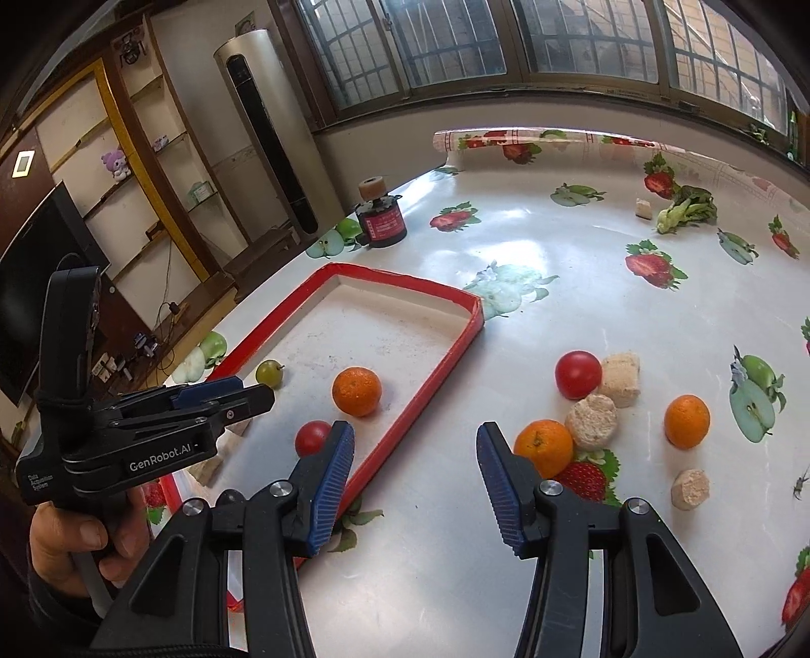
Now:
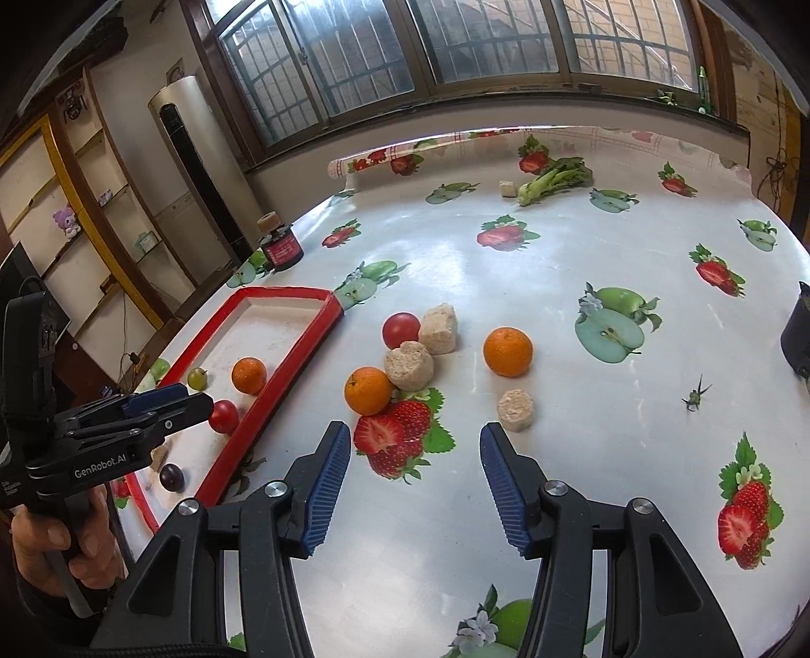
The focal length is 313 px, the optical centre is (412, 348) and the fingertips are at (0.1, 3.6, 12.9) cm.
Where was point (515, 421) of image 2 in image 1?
[695, 504]
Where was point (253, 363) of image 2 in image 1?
[368, 378]
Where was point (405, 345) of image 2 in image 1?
[595, 399]
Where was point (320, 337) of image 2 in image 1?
[459, 356]
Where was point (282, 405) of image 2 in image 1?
[404, 441]
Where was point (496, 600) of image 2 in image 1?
out of view
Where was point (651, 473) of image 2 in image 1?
[765, 554]
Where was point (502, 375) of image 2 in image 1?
[676, 445]
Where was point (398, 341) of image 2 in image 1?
[579, 388]
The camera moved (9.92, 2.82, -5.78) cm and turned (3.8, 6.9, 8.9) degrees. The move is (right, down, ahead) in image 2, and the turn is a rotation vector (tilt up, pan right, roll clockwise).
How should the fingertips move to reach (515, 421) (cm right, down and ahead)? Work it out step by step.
In image 1: (695, 504)
Lens distortion: too large to triangulate
Depth by eye ≈ 17.6 cm
Right of the camera ≈ 6.1 cm
Down from the camera ≈ 4.3 cm
Offset = (right, down, depth) - fingertips = (6.1, 4.3, 17.6) - (0.1, 3.6, 12.9) = (6.0, 0.7, 4.7) cm
Between the fingers? no
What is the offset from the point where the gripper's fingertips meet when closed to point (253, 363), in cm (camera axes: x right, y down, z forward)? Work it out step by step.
In image 1: (368, 378)
Lens distortion: too large to triangulate
Depth by eye ≈ 27.0 cm
Right of the camera ≈ -15.2 cm
Down from the camera ≈ 1.4 cm
Offset = (right, down, depth) - fingertips = (-15.2, 1.4, 27.0) - (0.1, 3.6, 12.9) = (-15.3, -2.2, 14.1) cm
Between the fingers? no
